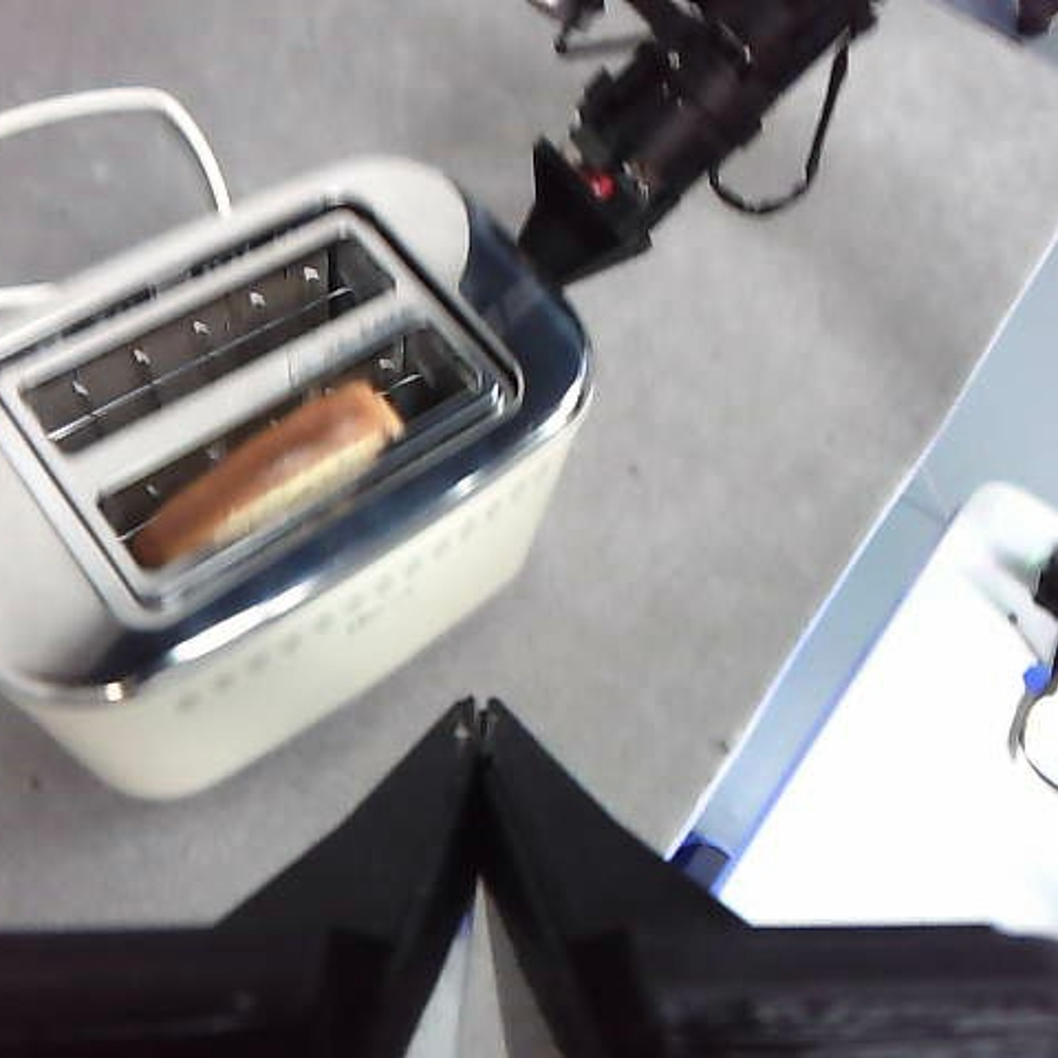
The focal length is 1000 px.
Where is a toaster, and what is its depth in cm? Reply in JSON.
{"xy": [31, 446], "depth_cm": 33.7}
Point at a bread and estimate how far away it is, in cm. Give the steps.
Position in the image: (331, 439)
Endpoints: (137, 556), (388, 405)
Size in the image = √((388 − 137)² + (556 − 405)²) = 293 px
Real size ≈ 9.6 cm
Distance from the camera = focal length × real size ÷ size in the image = 1000 × 9.6 ÷ 293 = 32.8 cm
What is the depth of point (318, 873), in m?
0.087
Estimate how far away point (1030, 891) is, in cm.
50.5
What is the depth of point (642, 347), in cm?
60.9
